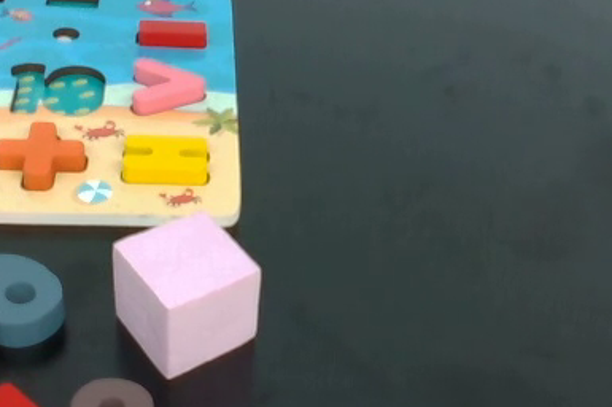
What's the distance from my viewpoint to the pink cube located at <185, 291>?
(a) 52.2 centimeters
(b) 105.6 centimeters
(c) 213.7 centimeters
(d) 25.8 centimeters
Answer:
d
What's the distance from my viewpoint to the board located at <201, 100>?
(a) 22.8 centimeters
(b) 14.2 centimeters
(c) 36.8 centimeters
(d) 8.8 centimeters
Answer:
c
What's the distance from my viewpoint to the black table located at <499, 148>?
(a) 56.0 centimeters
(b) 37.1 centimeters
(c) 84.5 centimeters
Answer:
b
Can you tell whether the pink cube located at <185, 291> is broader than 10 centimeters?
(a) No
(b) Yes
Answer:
a
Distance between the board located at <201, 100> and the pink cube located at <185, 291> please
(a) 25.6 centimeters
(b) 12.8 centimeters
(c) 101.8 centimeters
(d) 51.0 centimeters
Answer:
b
